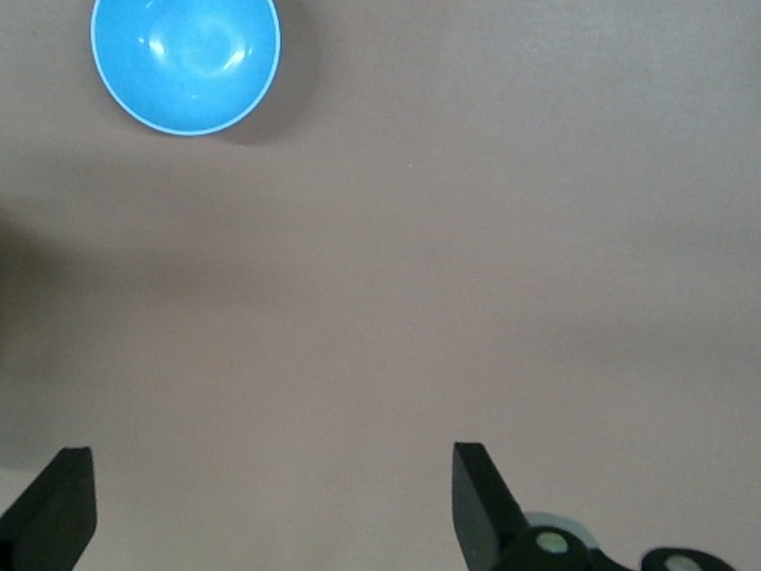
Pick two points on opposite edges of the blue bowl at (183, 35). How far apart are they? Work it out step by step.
Physical span ≈ 13.5 cm
Opposite edges: (91, 36), (281, 36)
Span in the image = 281 - 91 = 190 px
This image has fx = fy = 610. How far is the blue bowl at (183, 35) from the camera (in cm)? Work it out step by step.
Depth = focal length × physical span / span in the image = 610 × 13.5 / 190 = 43.3 cm
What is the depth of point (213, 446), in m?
0.564
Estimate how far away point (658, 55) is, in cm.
46.8
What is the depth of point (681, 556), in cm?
9.7
